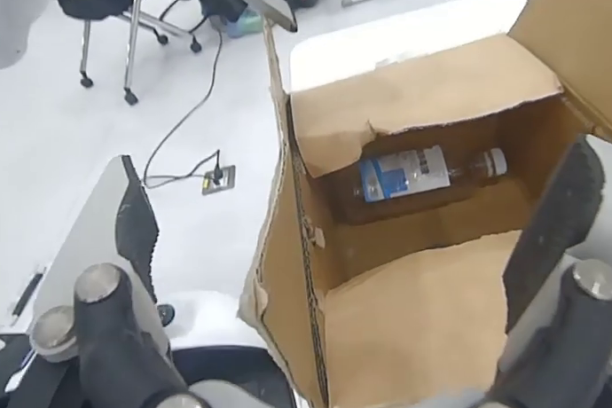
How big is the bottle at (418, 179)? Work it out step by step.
Real span: about 17.3 cm
Edges: (353, 192), (507, 162)
Span in the image = sqrt((507 - 353)^2 + (192 - 162)^2) = 157 px
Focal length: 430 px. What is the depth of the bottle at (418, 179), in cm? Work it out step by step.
Distance = focal length * real span / span in the image = 430 * 17.3 / 157 = 47.4 cm
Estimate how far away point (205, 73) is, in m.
2.062
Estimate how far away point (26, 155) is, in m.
1.883
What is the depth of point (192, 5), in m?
2.681
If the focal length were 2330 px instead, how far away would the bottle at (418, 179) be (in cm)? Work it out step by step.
Distance = focal length * real span / span in the image = 2330 * 17.3 / 157 = 256.7 cm
